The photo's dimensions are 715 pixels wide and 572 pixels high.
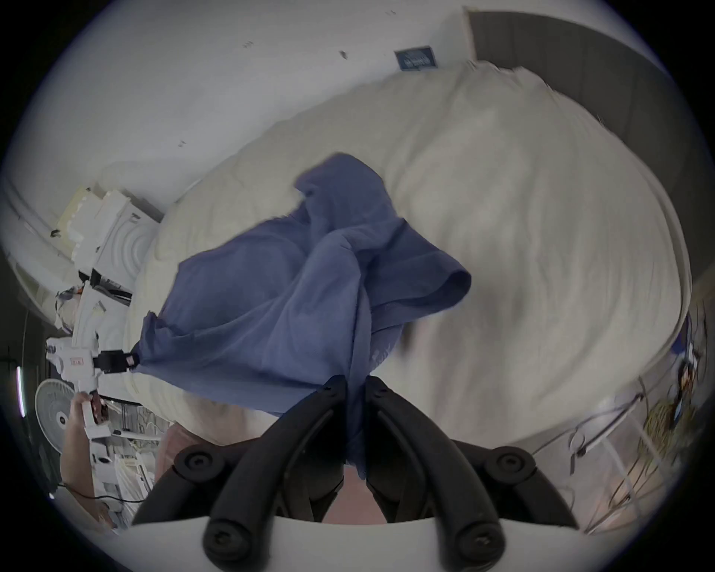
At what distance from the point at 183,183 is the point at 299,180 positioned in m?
1.276

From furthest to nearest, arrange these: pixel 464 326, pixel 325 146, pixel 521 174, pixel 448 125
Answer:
pixel 325 146 → pixel 448 125 → pixel 521 174 → pixel 464 326

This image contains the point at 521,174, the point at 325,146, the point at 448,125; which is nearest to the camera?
the point at 521,174

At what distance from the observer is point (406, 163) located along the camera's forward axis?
284 mm

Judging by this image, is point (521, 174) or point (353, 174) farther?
point (353, 174)

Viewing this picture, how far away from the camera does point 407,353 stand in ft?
0.647

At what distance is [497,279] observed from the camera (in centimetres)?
19.0

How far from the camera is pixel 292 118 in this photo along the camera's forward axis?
2.209 feet

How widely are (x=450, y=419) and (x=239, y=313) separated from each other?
29.9cm

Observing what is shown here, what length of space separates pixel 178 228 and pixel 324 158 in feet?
2.322

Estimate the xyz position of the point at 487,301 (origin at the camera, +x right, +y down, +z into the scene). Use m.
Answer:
(0.130, 0.015, 0.187)

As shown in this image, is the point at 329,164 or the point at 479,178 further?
the point at 329,164

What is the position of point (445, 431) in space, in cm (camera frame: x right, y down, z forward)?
(8.3, 13.8, 16.0)

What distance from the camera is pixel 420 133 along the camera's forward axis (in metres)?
0.302

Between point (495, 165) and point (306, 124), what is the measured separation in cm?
60.2

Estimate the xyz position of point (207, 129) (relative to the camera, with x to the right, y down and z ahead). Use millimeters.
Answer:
(-810, -843, 734)

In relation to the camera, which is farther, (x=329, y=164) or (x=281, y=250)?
(x=329, y=164)

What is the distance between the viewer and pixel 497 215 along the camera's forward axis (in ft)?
0.701

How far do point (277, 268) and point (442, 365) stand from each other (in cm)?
23.7

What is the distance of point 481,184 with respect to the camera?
237mm

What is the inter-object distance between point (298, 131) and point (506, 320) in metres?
0.728

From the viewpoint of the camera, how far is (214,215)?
49.4 centimetres

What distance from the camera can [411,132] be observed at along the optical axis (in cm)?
30.8
